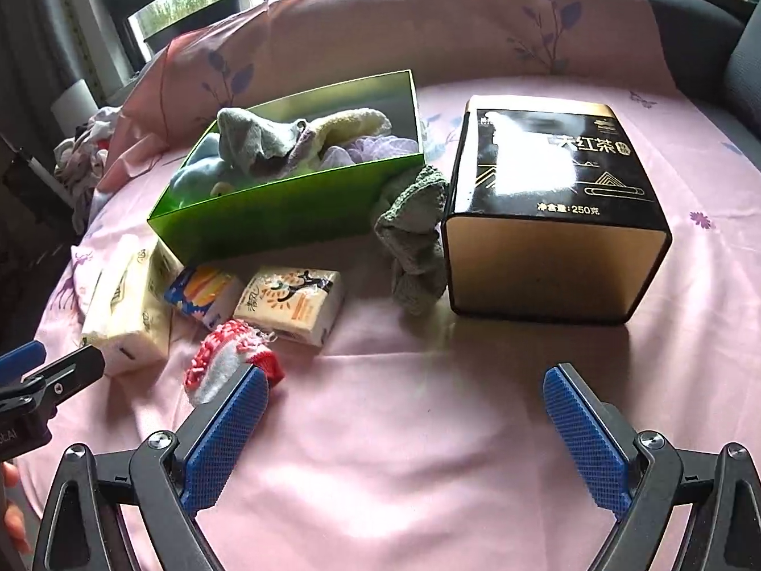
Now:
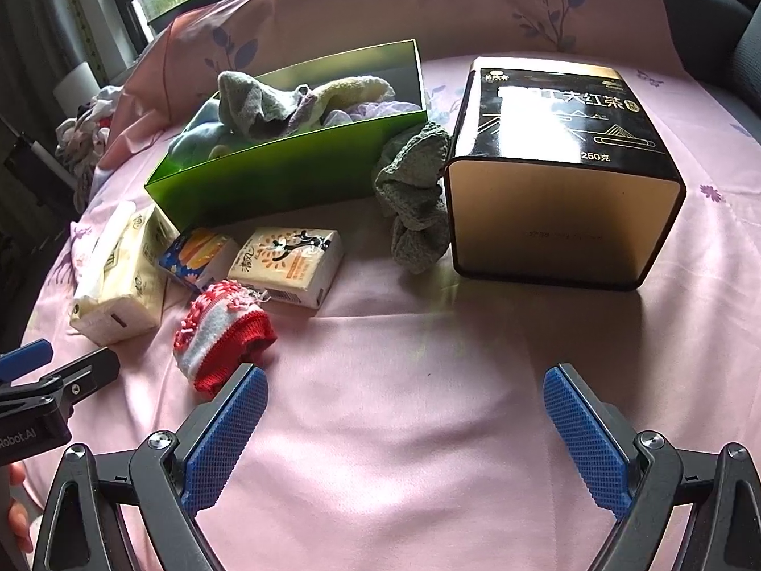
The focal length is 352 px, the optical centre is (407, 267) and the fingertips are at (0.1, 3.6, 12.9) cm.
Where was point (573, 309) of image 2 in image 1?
[564, 346]
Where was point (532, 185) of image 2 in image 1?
[526, 238]
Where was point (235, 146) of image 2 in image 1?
[236, 183]
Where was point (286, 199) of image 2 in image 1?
[287, 236]
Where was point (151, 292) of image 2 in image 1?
[158, 327]
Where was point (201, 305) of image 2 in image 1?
[211, 345]
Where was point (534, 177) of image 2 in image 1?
[527, 231]
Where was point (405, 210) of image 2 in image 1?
[404, 257]
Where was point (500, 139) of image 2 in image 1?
[496, 193]
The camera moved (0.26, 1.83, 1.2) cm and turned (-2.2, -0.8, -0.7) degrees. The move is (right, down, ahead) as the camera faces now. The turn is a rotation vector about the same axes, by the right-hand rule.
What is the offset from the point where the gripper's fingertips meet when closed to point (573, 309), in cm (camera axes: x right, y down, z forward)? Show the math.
Match in image 1: (564, 346)
Lens distortion: too large to triangulate
Estimated depth ≈ 19.3 cm
Right of the camera ≈ 10.0 cm
Down from the camera ≈ 2.6 cm
Offset = (right, down, depth) − fingertips = (10.0, 2.6, 19.3) − (0.1, 3.6, 12.9) = (9.9, -1.0, 6.4) cm
Between the fingers? no
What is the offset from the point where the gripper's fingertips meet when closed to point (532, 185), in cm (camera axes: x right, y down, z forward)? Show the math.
Match in image 1: (526, 238)
Lens distortion: too large to triangulate
Estimated depth ≈ 15.5 cm
Right of the camera ≈ 5.9 cm
Down from the camera ≈ -3.9 cm
Offset = (right, down, depth) − fingertips = (5.9, -3.9, 15.5) − (0.1, 3.6, 12.9) = (5.8, -7.5, 2.6) cm
Between the fingers? no
